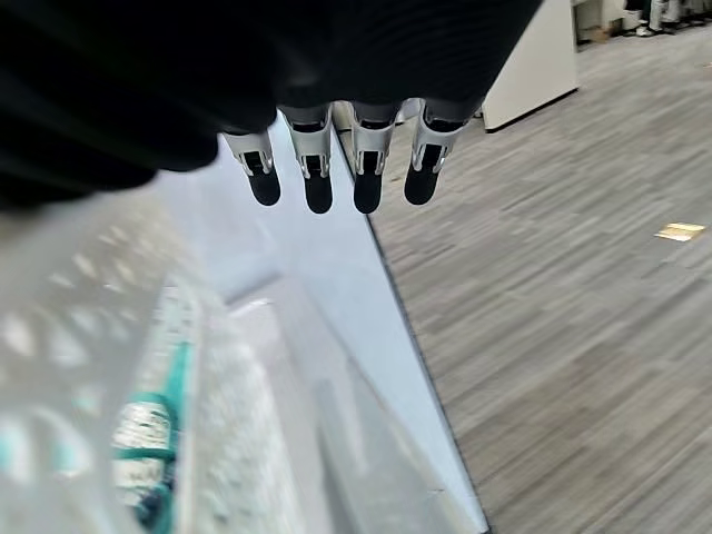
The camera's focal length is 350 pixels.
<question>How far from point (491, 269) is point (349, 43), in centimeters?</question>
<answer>approx. 127.9 cm</answer>
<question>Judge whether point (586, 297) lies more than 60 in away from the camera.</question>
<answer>no</answer>
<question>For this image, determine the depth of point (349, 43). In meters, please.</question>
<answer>approx. 0.069 m</answer>
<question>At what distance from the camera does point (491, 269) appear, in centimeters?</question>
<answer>approx. 123.4 cm</answer>
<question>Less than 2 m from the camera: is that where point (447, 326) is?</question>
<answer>yes</answer>
